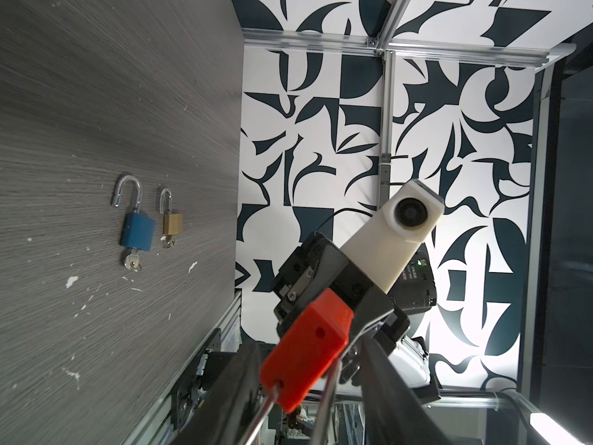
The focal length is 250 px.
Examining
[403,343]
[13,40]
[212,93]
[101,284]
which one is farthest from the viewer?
[212,93]

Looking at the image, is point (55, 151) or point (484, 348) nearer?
point (55, 151)

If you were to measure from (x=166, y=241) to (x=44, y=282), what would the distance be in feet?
0.55

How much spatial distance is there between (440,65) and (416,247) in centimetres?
84.0

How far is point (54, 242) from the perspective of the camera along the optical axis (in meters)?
0.20

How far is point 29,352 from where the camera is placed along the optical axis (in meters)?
0.19

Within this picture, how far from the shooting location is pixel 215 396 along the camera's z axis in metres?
0.07

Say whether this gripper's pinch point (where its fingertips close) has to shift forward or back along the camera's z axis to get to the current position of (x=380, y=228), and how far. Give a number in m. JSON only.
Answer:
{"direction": "forward", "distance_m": 0.090}

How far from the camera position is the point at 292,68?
0.77 metres

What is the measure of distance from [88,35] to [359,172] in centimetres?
68.3

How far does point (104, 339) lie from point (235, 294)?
526mm

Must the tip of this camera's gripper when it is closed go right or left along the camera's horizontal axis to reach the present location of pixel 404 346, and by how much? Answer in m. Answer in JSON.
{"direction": "right", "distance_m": 0.173}

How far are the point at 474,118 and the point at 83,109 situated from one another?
37.55 inches

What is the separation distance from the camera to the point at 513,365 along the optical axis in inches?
31.65

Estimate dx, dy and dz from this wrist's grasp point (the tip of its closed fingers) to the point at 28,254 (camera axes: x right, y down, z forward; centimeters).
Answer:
(-19.4, -2.6, 9.1)

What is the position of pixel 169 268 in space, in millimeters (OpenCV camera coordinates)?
(-185, 62, 377)

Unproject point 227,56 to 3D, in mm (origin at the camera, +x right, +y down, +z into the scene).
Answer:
(-160, -363, 575)

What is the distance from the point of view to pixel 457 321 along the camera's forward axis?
2.619 feet

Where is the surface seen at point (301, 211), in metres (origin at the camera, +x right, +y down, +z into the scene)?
(0.019, -0.036, 0.794)

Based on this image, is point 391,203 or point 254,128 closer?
point 391,203

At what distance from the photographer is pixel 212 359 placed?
494 mm

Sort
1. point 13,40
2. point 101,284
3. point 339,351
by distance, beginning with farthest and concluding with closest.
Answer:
point 101,284 > point 13,40 > point 339,351

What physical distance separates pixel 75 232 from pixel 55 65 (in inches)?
4.82

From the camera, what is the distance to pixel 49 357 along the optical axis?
20.8 cm

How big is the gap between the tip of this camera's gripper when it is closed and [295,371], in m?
0.01

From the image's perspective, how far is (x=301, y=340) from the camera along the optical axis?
103 millimetres
